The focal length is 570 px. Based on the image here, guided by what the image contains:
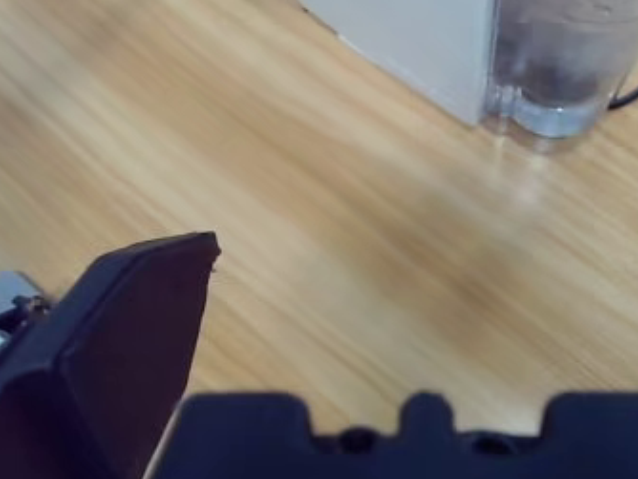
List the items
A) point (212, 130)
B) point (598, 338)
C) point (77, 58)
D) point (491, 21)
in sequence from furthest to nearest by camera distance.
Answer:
point (77, 58), point (212, 130), point (598, 338), point (491, 21)

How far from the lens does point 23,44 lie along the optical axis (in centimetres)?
48.5

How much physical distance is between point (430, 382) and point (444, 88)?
18.9cm

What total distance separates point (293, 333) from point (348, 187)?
10.5cm

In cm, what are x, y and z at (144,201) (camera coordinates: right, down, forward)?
(-11.9, -2.6, 42.6)

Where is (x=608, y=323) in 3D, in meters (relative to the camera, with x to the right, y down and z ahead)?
(0.181, 0.053, 0.331)

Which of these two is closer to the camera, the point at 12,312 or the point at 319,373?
the point at 319,373

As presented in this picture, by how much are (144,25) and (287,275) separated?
0.228m

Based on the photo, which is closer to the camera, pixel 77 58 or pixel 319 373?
pixel 319 373

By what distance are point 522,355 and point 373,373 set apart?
0.095 metres

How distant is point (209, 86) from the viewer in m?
0.441

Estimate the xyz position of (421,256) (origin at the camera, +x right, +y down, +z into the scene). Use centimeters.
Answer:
(6.7, 1.1, 37.1)

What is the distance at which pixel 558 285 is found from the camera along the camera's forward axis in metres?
0.344

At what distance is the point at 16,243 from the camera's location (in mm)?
438

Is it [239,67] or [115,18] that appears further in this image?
[115,18]

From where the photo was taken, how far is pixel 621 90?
370 millimetres

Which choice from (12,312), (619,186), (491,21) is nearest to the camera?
(491,21)

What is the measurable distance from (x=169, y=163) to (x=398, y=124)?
6.45 inches

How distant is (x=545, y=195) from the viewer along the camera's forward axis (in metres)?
0.362

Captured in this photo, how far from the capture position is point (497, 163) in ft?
1.233

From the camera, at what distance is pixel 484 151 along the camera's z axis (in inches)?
14.97

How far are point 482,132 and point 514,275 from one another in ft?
0.341

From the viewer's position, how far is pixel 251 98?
431 mm
